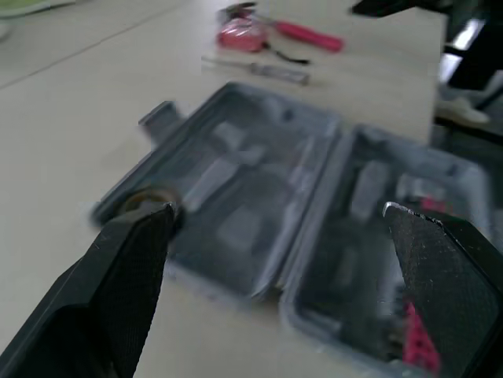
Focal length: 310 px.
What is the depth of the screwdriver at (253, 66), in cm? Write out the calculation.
Physical span ≈ 13.1 cm
Edge pixels: (202, 56), (309, 79)
Span in pixels = √((309 − 202)² + (79 − 56)²) = 109 px
Distance = focal length × physical span / span in pixels = 310 × 13.1 / 109 = 37.3 cm
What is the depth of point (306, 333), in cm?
15.2
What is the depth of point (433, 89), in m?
0.394
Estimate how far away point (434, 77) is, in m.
0.416
